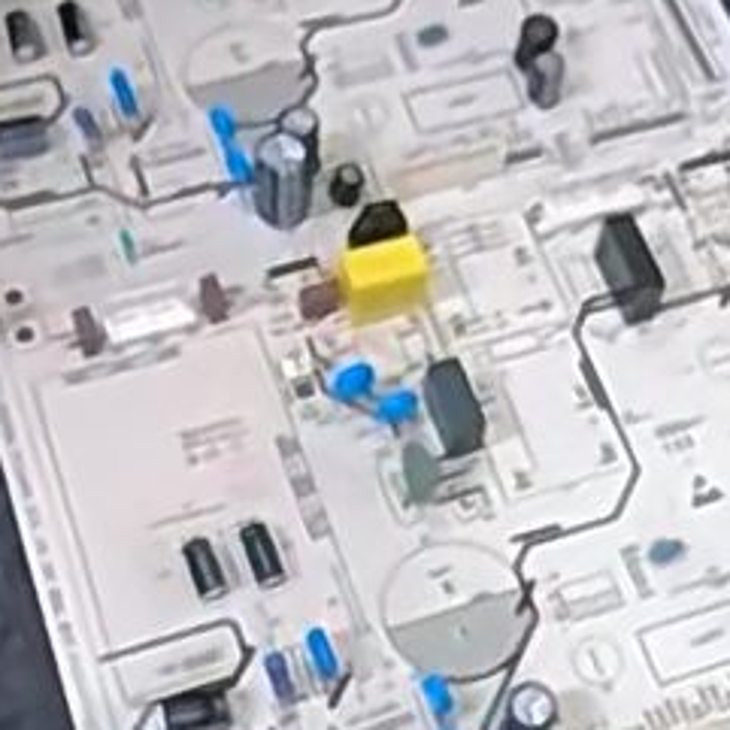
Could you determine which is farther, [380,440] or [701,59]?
[701,59]

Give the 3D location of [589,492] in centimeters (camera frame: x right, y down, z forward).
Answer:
(4.8, 2.7, 37.9)

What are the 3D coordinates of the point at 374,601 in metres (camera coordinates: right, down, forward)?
(0.002, 0.049, 0.365)

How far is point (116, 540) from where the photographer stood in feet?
1.210

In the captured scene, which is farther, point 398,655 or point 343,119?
point 343,119

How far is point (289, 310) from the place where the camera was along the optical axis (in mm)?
397

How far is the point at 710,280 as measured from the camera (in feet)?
1.332

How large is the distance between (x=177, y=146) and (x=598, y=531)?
133 millimetres

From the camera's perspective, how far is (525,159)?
42.0 centimetres

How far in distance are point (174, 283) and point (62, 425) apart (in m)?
0.040

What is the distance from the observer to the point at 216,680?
35.5 centimetres

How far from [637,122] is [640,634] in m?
0.132

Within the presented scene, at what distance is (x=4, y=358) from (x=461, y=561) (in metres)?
0.108

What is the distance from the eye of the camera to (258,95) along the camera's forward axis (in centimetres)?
42.4

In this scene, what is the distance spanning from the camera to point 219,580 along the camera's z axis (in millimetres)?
363

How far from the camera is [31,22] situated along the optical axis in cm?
43.0

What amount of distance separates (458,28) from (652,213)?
71 mm

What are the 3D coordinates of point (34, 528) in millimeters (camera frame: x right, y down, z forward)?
(-68, 34, 371)

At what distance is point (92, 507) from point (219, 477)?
27 mm

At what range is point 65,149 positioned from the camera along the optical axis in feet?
1.362
